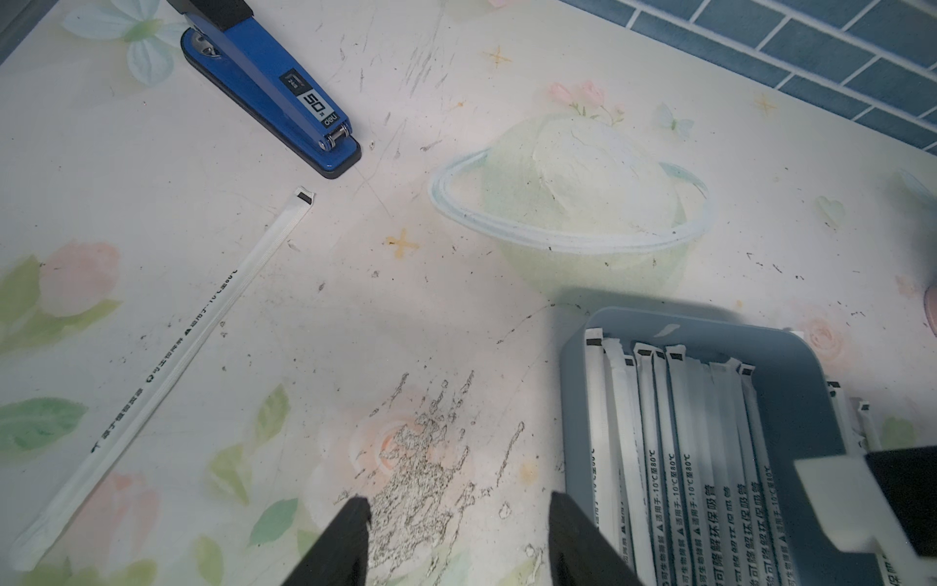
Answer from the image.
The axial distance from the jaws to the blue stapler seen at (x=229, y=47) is 19.9 cm.
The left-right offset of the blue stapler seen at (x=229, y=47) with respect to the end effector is 14.7 cm to the left.
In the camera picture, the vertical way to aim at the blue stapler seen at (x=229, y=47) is up.
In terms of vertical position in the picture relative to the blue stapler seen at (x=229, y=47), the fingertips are further down.
